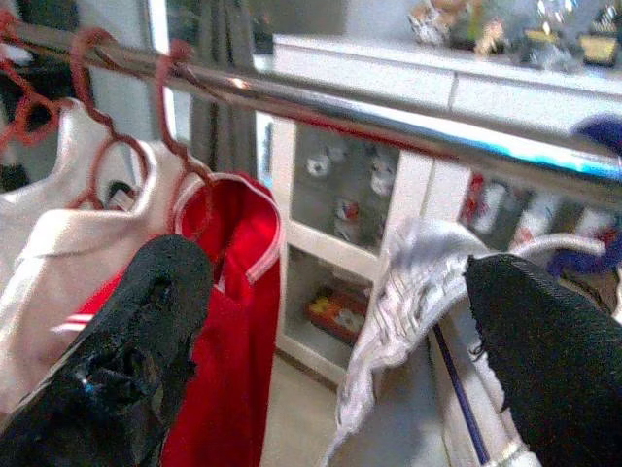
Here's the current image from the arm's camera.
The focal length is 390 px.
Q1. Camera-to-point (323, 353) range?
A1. About 102.7 centimetres.

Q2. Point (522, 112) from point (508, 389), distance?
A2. About 54.6 centimetres.

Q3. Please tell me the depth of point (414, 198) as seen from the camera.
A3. About 67.7 centimetres.

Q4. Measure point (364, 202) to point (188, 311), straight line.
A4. About 81.5 centimetres.

